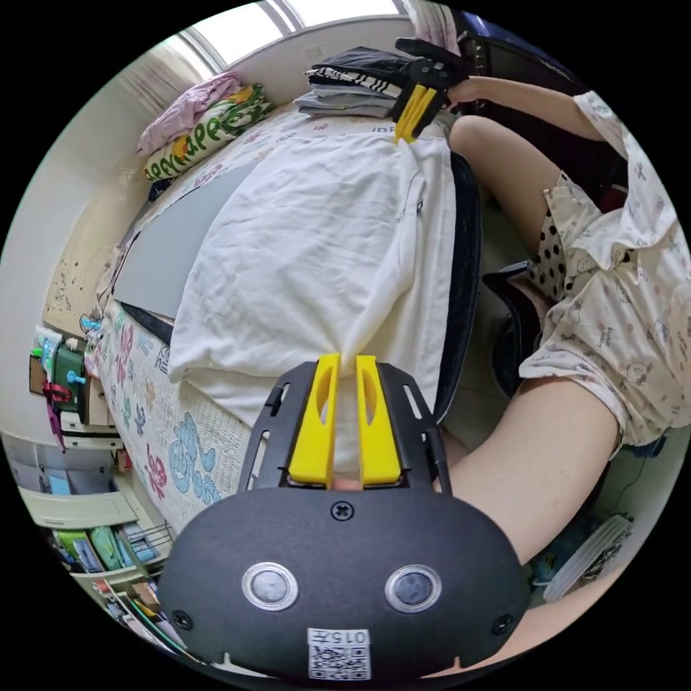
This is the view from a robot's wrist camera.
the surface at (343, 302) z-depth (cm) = 26.0
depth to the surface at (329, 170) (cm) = 30.1
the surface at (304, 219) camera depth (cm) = 29.4
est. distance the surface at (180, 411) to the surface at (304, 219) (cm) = 49.5
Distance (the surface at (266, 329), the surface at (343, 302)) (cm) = 12.0
